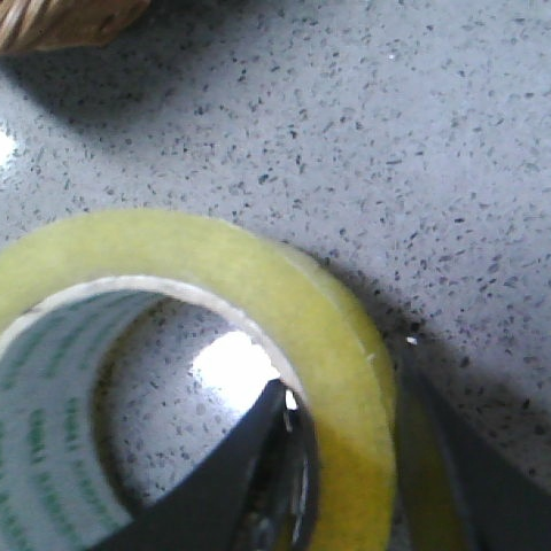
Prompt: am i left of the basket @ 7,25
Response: No

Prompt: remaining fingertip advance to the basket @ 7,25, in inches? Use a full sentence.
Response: The remaining forward travel before the fingers are even with the basket @ 7,25 is 1.7 inches.

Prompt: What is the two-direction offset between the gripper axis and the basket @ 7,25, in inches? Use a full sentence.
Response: The alignment correction needed for the basket @ 7,25 in gripper coordinates is 3.1 inches left and 3.0 inches up.

